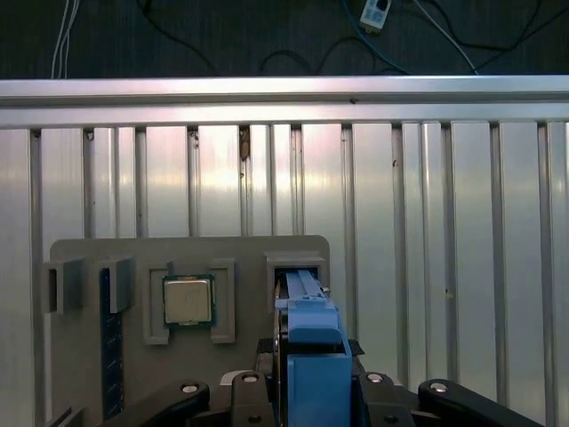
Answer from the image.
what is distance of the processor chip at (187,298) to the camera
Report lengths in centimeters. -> The camera is 24.7 cm from the processor chip at (187,298).
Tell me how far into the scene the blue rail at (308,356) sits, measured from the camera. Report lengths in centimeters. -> The blue rail at (308,356) sits about 12.0 cm away.
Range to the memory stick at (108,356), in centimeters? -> Close to 24.3 cm.
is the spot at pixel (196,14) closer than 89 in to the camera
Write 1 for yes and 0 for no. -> 1
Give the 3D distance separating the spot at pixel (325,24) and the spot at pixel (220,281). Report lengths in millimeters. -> I get 1105 mm.
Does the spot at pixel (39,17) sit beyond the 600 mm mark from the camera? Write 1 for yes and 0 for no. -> 1
